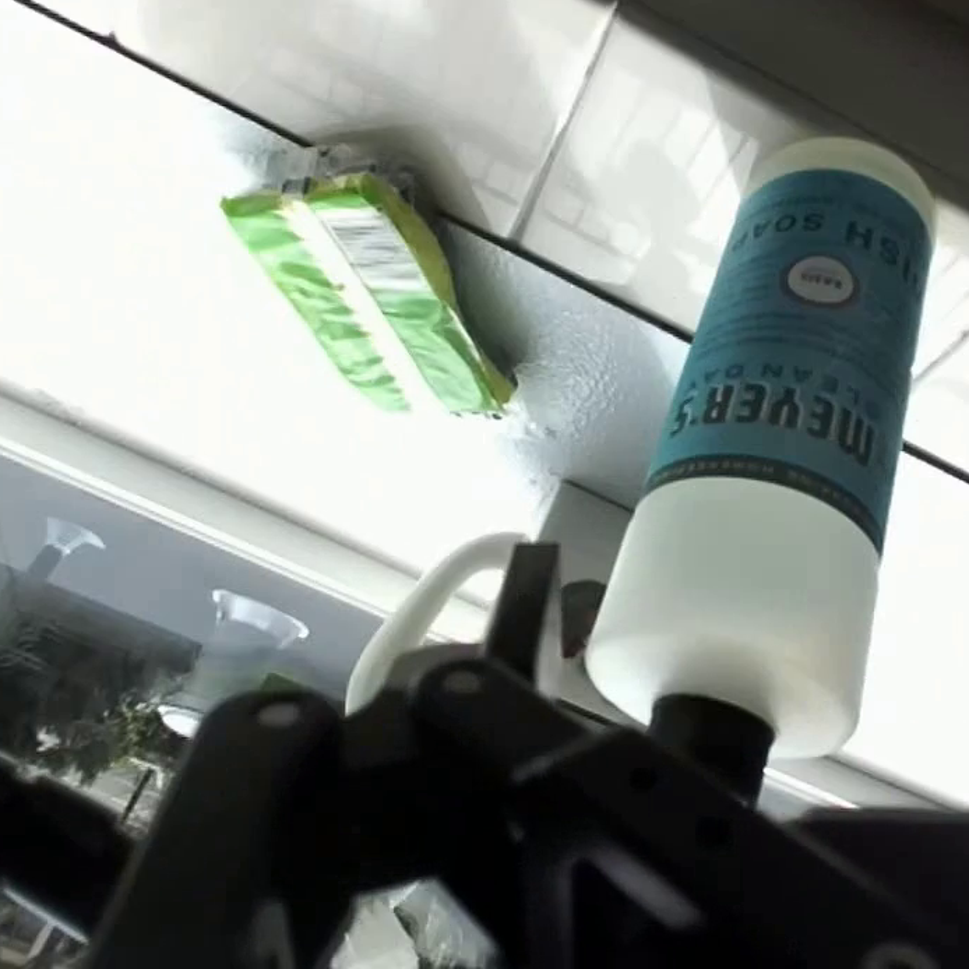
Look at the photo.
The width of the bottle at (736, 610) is 5.4cm.
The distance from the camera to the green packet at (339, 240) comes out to 37.0cm.
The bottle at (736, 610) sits 20.0cm from the camera.
